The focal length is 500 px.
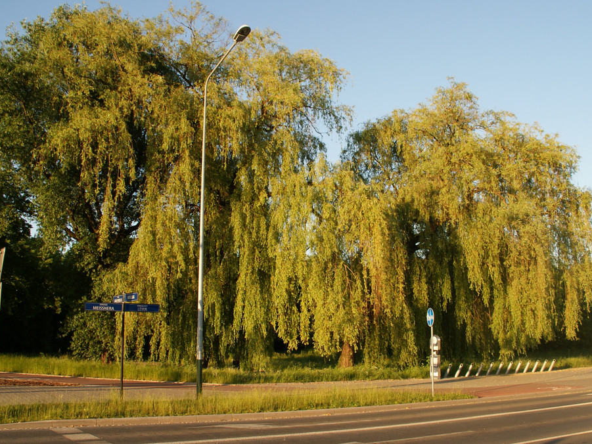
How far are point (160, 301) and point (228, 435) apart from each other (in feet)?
36.2

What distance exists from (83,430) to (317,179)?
1337 centimetres

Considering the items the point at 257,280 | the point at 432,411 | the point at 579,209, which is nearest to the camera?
the point at 432,411

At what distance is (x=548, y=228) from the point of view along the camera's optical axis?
22.7 metres

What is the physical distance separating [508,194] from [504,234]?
8.79 ft

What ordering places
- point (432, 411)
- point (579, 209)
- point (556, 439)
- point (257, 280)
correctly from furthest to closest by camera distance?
point (579, 209) > point (257, 280) > point (432, 411) > point (556, 439)

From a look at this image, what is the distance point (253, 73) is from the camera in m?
22.6

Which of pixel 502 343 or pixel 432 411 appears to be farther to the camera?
pixel 502 343

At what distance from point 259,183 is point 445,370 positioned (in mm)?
12242

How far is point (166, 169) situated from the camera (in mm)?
21429

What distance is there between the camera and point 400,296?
67.5 feet

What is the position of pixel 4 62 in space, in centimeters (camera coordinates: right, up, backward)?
(-1271, 695, -2224)

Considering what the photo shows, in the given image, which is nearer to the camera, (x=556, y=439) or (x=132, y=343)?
(x=556, y=439)

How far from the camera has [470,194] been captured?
2402 cm

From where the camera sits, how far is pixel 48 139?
68.6 feet

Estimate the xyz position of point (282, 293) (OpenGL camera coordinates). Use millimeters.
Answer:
(-524, -2798, -19409)

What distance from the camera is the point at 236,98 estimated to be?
864 inches

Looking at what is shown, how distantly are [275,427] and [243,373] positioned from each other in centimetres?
927

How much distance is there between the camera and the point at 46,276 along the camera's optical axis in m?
29.0

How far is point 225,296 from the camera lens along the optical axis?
20.7 metres

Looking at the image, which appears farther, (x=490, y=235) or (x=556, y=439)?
(x=490, y=235)

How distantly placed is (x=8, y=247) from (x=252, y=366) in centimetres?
1643

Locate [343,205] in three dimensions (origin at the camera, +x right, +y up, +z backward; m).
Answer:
(1.94, 0.66, -20.25)
